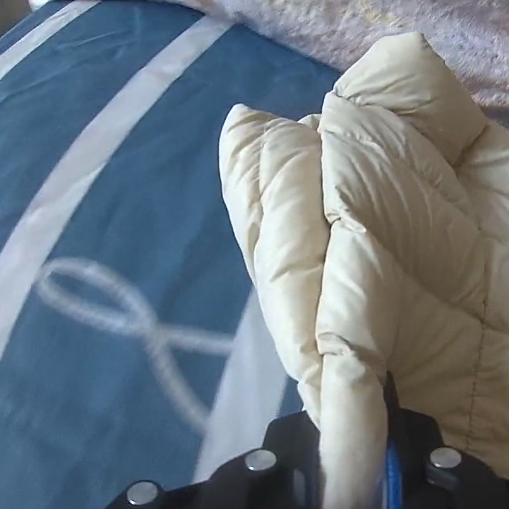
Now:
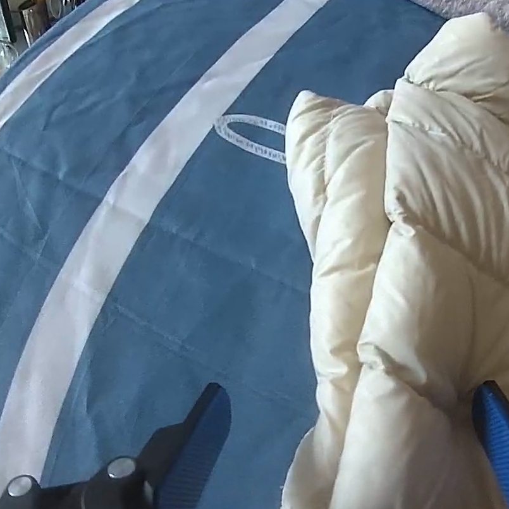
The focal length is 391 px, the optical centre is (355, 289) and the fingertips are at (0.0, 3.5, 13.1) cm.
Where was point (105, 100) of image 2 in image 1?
out of view
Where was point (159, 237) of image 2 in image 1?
out of view
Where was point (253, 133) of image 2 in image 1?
[71, 287]
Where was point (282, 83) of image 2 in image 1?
[111, 206]
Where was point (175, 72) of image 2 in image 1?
[4, 202]
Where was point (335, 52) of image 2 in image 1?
[180, 146]
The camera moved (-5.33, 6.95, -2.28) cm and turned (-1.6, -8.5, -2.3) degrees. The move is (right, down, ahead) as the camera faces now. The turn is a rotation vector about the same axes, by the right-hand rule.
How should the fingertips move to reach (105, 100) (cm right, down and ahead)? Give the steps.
Match in image 1: out of view, so can't triangulate
Depth ≈ 16.7 cm
Right of the camera ≈ -14.0 cm
Down from the camera ≈ -10.6 cm
Offset = (right, down, depth) - fingertips = (-14.0, -10.6, 16.7) - (0.0, 3.5, 13.1) = (-14.0, -14.1, 3.6) cm
Between the fingers? no
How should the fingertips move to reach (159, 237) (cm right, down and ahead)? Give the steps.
Match in image 1: out of view, so can't triangulate
Depth ≈ 15.0 cm
Right of the camera ≈ -8.3 cm
Down from the camera ≈ -2.2 cm
Offset = (right, down, depth) - fingertips = (-8.3, -2.2, 15.0) - (0.0, 3.5, 13.1) = (-8.3, -5.7, 1.9) cm
Between the fingers? no
